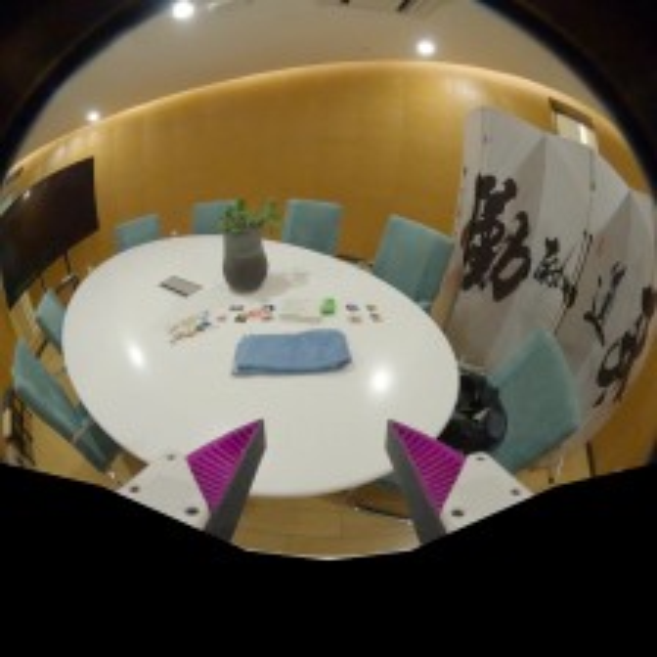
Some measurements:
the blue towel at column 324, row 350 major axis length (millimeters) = 354
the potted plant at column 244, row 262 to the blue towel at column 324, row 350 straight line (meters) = 0.51
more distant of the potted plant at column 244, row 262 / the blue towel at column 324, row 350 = potted plant
